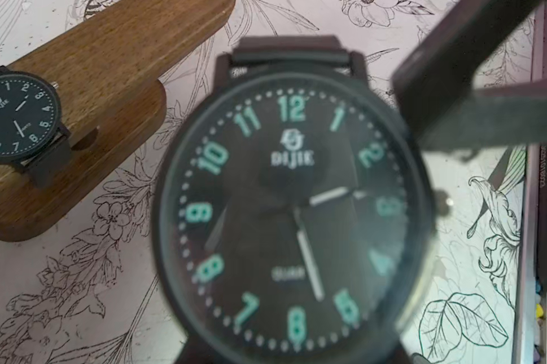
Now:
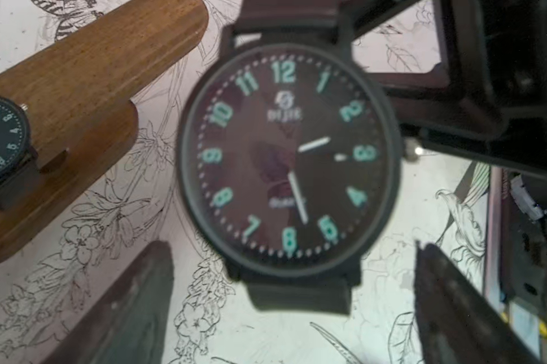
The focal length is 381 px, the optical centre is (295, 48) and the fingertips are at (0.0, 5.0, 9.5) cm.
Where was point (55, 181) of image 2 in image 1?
[86, 158]
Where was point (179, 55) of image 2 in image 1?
[206, 35]
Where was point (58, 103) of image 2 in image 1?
[88, 82]
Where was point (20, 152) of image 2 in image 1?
[52, 130]
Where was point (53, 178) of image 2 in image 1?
[85, 155]
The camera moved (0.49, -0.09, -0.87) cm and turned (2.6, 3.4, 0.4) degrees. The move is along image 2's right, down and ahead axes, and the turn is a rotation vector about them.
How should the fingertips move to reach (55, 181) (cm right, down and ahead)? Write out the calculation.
Same point in image 1: (86, 158)
Lens distortion: small
With the camera's turn undone = (86, 158) rotated by (-2.6, -3.4, -0.4) degrees = (53, 183)
Shift in x = 53 - 55 = -2 px, too small to triangulate
Depth: about 24.0 cm
Right of the camera: about -15.1 cm
Down from the camera: about 7.8 cm
From the fingertips = (right, down, depth) - fingertips = (-15.1, 7.8, 24.0) - (0.0, 5.0, 9.5) = (-15.1, 2.8, 14.5) cm
Would closing now pinch that exact spot? no
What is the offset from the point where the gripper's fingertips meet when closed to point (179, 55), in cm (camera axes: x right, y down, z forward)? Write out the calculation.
Same point in image 1: (206, 35)
Lens distortion: small
With the camera's turn undone = (206, 35) rotated by (-2.6, -3.4, -0.4) degrees = (182, 53)
Shift in x = 182 - 179 = 3 px, too small to triangulate
Depth: about 26.9 cm
Right of the camera = (x - centre x) * depth / focal length = (179 - 295) * 26.9 / 381 = -8.2 cm
Down from the camera = (y - centre y) * depth / focal length = (55 - 48) * 26.9 / 381 = 0.5 cm
From the fingertips = (right, down, depth) - fingertips = (-8.2, 0.5, 26.9) - (0.0, 5.0, 9.5) = (-8.2, -4.5, 17.4) cm
Would closing now pinch that exact spot? no
